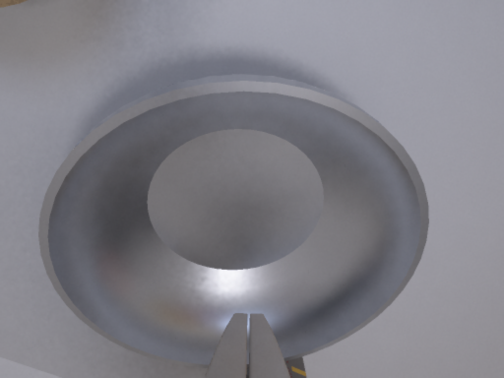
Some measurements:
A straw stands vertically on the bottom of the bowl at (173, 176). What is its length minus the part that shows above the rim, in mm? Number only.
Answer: 42
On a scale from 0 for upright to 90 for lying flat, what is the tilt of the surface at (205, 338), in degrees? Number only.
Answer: 23
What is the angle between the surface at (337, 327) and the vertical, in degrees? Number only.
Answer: 6
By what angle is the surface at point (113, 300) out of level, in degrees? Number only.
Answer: 66
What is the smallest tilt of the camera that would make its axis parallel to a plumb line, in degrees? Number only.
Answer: 35
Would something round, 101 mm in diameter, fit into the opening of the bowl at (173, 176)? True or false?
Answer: true
